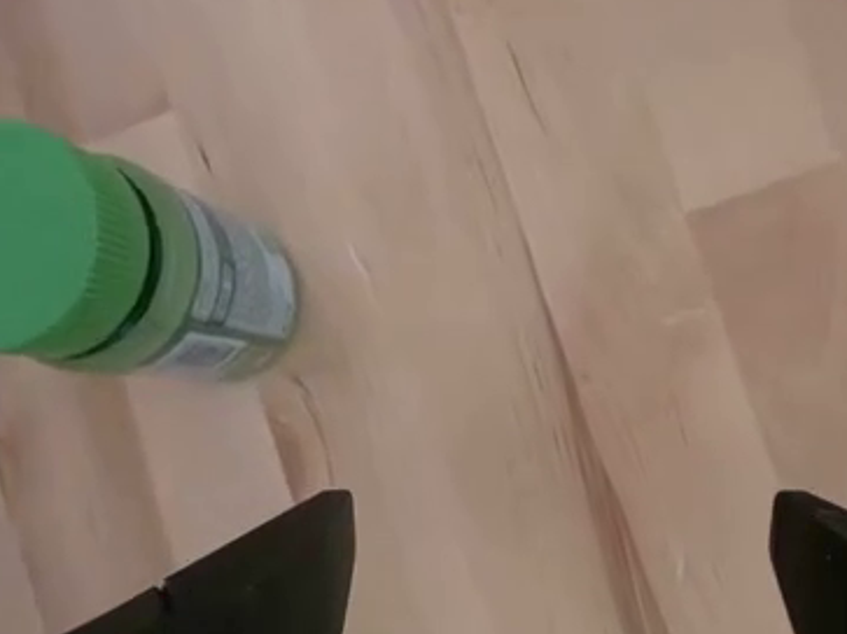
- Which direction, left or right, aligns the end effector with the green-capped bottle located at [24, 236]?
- left
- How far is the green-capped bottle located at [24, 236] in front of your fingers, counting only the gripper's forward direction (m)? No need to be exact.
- about 0.04 m
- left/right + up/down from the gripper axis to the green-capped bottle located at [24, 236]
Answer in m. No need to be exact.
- left by 0.10 m, then up by 0.03 m
